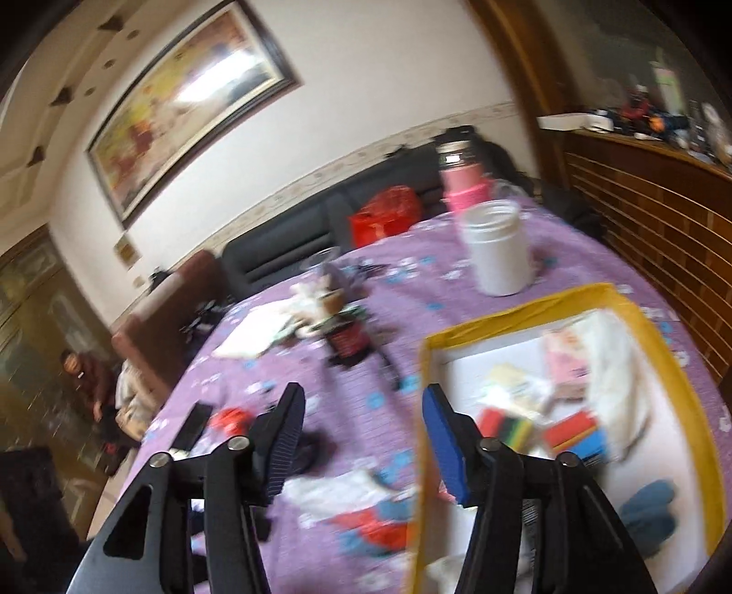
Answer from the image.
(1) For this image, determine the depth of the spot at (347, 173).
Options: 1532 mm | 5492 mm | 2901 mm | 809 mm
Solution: 1532 mm
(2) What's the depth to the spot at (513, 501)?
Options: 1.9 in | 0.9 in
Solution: 1.9 in
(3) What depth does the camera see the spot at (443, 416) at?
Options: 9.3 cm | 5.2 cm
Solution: 9.3 cm
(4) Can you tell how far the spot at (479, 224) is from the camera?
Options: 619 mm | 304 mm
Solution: 304 mm
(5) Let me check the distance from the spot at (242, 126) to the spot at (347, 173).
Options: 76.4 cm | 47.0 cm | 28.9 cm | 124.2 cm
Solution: 76.4 cm
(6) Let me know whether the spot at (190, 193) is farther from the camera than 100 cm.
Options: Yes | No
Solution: Yes
